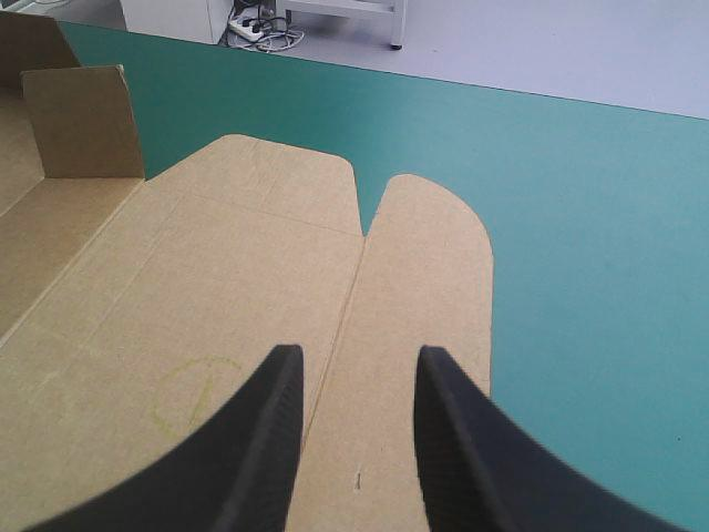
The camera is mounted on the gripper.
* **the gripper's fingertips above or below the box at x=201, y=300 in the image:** Below
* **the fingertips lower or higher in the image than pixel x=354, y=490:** Higher
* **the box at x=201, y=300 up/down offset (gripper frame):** Down 7.1 cm
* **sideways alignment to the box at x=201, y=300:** Left 9.0 cm
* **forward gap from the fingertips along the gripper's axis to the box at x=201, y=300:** 18.0 cm
